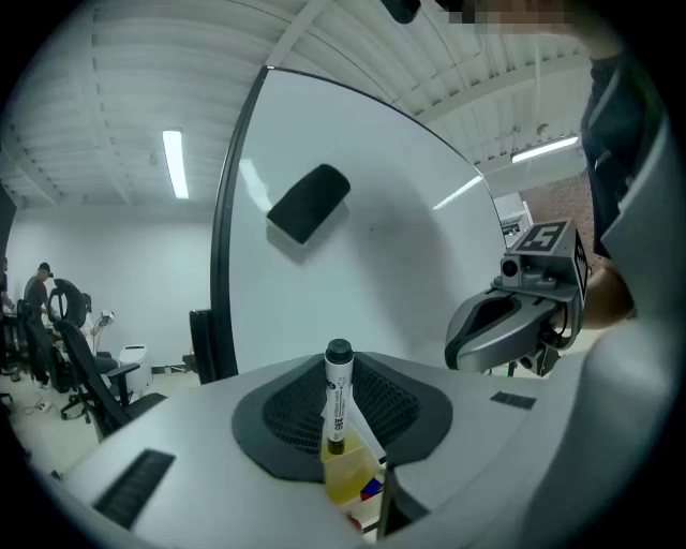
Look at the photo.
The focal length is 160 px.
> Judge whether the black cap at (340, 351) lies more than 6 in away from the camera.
no
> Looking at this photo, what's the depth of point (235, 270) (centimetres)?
15.9 cm
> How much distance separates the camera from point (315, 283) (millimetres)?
196 mm
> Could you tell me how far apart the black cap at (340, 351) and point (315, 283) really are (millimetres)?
109 mm
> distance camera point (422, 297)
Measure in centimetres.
27.5 cm
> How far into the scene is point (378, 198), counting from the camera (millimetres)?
266 mm
